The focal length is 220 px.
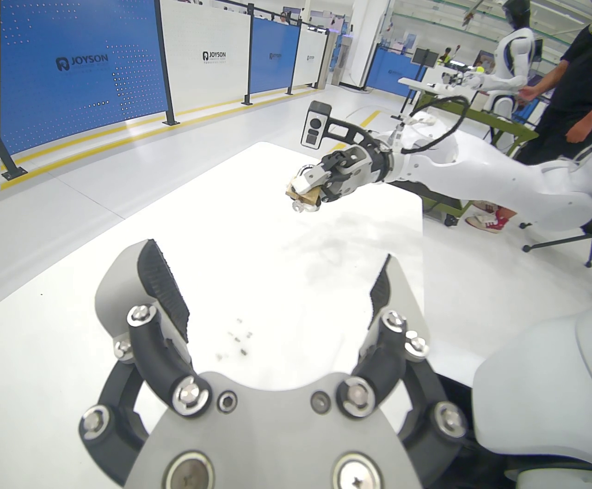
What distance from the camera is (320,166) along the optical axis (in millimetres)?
291

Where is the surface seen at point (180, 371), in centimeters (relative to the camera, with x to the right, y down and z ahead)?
(-3.0, 3.7, 6.5)

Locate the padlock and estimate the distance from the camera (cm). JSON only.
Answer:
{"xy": [302, 197], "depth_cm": 29.6}

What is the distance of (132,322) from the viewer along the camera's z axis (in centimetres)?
7.7

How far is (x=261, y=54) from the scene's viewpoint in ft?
10.10

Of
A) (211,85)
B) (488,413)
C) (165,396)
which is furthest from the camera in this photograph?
(211,85)

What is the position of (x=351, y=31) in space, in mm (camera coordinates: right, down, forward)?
(1501, -4488, 4312)

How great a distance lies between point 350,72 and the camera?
479.4 cm

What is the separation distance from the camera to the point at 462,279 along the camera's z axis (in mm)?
1387

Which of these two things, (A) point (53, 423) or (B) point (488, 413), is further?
(B) point (488, 413)

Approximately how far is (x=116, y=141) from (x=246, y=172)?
2.02 m

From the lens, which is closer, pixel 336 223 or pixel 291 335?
pixel 291 335

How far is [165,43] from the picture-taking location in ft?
6.33

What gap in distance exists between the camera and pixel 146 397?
0.24 meters

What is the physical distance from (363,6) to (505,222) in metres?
5.00

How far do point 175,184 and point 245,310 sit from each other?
1563 millimetres

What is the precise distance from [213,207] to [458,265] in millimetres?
1711

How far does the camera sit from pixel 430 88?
1782mm
